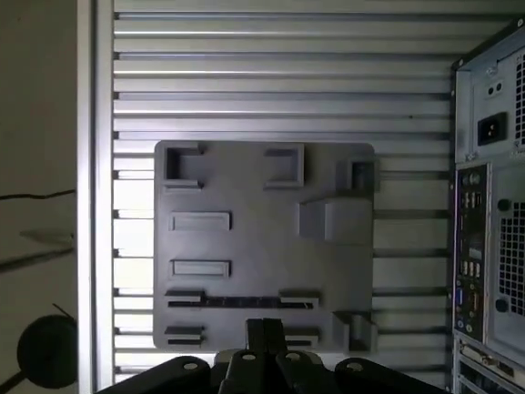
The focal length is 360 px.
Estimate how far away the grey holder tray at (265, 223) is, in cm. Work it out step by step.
Physical size ≈ 21.3 cm
Edges: (154, 245), (371, 248)
Size in pixels = √((371 - 154)² + (248 - 245)²) = 217 px
Distance = focal length × physical size / size in pixels = 360 × 21.3 / 217 = 35.3 cm
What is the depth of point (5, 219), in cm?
116.6
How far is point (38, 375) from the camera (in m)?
1.126
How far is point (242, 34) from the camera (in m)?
0.357
